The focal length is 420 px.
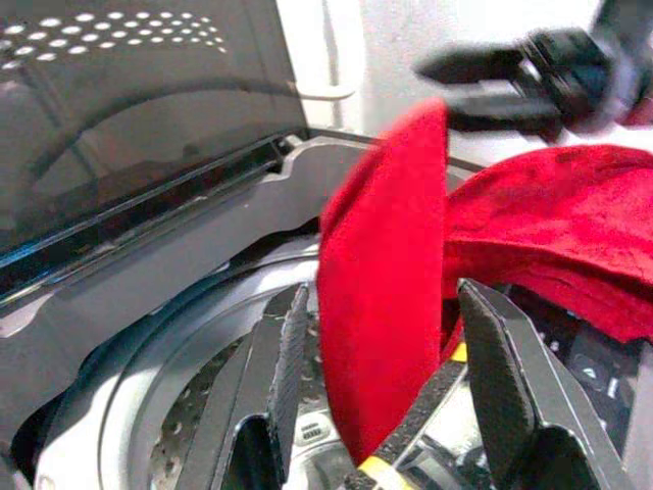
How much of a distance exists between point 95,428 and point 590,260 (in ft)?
1.26

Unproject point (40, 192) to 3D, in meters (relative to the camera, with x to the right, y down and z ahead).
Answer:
(-0.224, -0.037, 0.322)

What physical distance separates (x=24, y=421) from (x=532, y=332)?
13.95 inches

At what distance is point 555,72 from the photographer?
0.26 metres

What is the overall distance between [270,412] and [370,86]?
2.817ft

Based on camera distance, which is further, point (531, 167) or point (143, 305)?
point (143, 305)

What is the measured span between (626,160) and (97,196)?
0.40 meters

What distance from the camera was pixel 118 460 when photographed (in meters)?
0.35

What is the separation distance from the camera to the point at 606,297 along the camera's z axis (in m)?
0.24

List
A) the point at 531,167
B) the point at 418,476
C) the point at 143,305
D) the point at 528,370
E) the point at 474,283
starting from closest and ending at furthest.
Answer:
the point at 528,370, the point at 474,283, the point at 418,476, the point at 531,167, the point at 143,305

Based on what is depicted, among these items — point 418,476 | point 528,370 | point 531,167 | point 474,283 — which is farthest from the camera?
point 531,167

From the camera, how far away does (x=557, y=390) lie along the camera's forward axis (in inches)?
2.71

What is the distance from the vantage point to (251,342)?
0.277 ft

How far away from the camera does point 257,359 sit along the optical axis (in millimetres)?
79

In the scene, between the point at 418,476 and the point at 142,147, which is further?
the point at 142,147

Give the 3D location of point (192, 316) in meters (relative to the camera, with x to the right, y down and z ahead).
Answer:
(-0.152, 0.086, 0.464)

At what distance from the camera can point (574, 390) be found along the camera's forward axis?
0.227 ft

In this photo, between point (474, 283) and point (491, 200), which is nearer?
point (474, 283)

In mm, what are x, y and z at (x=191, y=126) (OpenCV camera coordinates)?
(-135, -112, 408)

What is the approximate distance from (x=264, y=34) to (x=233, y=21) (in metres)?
0.04

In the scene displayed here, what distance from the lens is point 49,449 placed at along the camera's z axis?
0.32m

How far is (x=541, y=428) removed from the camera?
6.4cm

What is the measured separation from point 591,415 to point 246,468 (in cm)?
5.6
